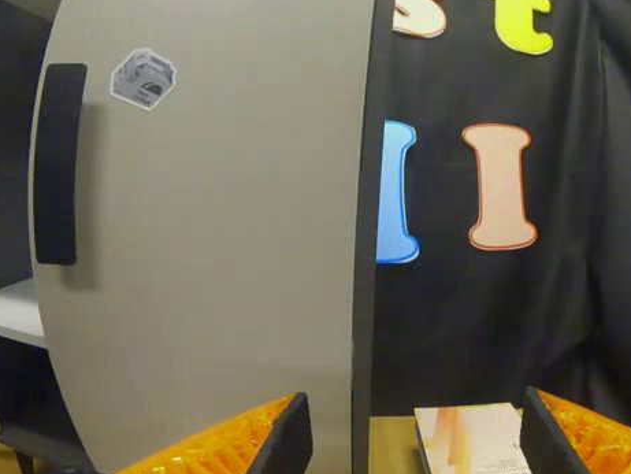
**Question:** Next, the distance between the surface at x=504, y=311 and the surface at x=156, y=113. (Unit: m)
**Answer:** About 0.847 m.

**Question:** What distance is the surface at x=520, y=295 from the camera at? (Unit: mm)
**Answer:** About 895 mm.

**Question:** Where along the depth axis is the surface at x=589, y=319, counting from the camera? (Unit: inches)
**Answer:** About 33.9 in.

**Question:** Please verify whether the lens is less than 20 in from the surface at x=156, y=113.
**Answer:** Yes.

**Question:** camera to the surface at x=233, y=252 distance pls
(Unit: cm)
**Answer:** About 33.3 cm.

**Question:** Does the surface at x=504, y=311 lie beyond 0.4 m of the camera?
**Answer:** Yes.

